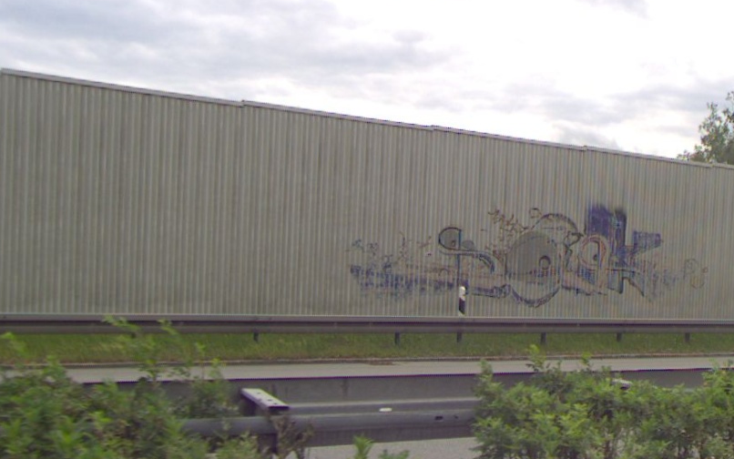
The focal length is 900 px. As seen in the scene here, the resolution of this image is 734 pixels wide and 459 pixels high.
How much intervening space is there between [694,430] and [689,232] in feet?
63.9

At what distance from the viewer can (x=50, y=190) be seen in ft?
52.8

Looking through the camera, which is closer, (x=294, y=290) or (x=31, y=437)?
(x=31, y=437)

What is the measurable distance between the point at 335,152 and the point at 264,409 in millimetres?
14708

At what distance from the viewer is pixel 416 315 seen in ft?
54.6

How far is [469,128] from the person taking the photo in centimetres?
1936

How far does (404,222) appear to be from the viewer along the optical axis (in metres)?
18.8

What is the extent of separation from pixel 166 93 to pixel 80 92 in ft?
4.63

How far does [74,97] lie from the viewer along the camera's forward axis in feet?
53.4

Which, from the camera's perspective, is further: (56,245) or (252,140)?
(252,140)

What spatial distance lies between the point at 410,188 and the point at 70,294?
6.79 metres

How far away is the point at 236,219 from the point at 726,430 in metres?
14.1

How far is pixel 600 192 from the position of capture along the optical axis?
2079 cm

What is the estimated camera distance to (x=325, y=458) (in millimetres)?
3134

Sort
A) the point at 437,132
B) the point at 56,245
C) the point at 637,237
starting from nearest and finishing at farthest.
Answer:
the point at 56,245 → the point at 437,132 → the point at 637,237

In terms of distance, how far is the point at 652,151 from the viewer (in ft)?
70.4

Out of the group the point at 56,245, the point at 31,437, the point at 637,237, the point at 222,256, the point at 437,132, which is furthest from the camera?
the point at 637,237

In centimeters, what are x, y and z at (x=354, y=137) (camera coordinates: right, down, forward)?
(-19, -175, 1836)

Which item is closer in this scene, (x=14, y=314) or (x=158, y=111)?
(x=14, y=314)

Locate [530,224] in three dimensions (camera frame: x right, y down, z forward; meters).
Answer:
(3.71, -0.12, 20.03)

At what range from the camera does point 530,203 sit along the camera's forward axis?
20.0 m

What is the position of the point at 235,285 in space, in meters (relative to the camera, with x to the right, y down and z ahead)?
(-2.43, 1.02, 17.32)

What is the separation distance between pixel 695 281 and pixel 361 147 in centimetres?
965
